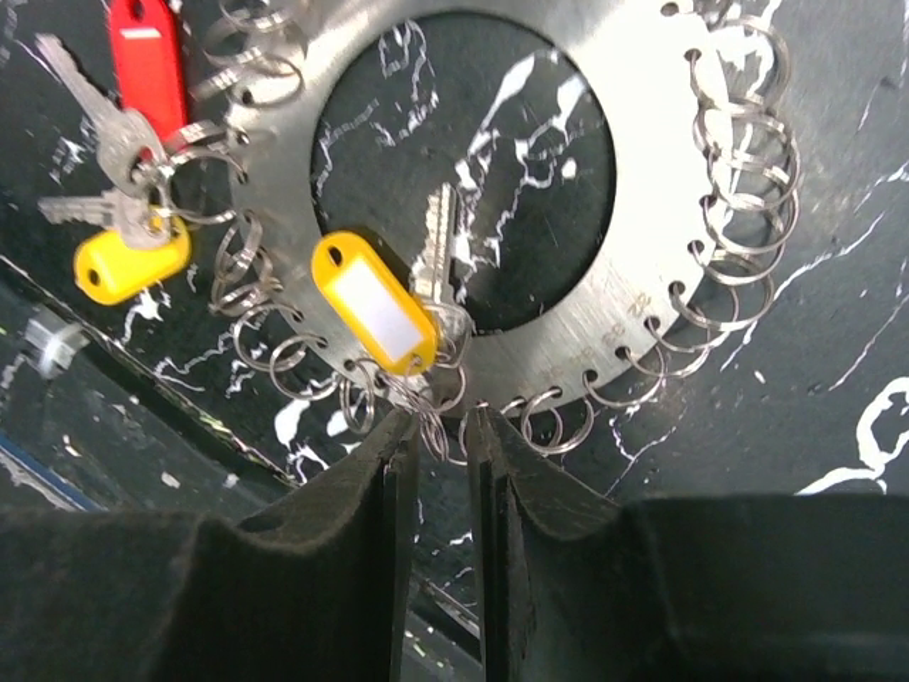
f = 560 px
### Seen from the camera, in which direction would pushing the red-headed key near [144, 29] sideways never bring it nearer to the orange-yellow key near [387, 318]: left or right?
Left

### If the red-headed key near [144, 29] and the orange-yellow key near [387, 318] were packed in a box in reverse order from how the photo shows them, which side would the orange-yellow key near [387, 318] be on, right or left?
Left

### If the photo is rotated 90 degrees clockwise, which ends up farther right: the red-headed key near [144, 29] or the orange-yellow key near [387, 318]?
The red-headed key

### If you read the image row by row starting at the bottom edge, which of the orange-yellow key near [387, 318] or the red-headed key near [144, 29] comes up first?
The orange-yellow key

